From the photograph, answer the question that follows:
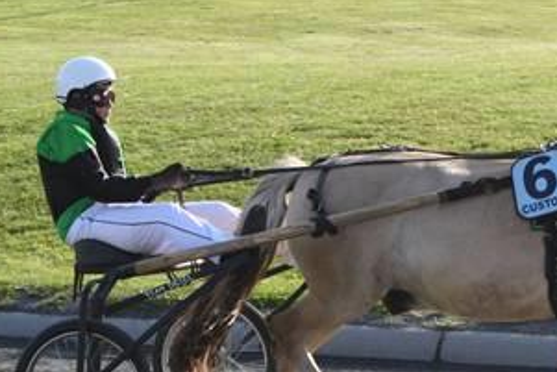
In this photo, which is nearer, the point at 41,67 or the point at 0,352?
the point at 0,352

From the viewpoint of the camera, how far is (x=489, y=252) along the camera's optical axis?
9.25 meters

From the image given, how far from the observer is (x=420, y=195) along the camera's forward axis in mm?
9378

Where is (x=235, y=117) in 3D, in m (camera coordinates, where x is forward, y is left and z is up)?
(18.01, 0.37, 0.59)

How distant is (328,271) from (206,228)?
645 mm

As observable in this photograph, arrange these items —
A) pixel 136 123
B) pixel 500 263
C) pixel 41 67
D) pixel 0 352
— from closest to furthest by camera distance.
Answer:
pixel 500 263
pixel 0 352
pixel 136 123
pixel 41 67

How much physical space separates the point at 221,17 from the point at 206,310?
18440mm

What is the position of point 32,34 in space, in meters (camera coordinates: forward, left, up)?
(26.36, 3.08, 1.90)

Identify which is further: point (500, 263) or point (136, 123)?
point (136, 123)

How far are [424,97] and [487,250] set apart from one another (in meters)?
9.18

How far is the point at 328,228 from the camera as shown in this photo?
9461 mm

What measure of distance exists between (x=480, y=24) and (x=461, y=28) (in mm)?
501

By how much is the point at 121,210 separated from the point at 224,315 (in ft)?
2.29

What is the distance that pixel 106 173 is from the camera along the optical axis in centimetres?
1008

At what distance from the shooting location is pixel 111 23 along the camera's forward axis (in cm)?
2725

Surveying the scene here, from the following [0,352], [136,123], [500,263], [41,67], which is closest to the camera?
[500,263]

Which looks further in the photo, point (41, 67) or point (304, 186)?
point (41, 67)

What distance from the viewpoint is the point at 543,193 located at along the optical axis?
358 inches

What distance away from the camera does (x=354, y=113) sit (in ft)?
57.9

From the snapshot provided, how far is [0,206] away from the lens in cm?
1612

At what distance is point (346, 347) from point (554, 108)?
6.03m

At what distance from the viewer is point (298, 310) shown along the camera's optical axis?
31.8 feet

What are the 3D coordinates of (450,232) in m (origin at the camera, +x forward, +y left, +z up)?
(9.33, -0.78, -0.21)
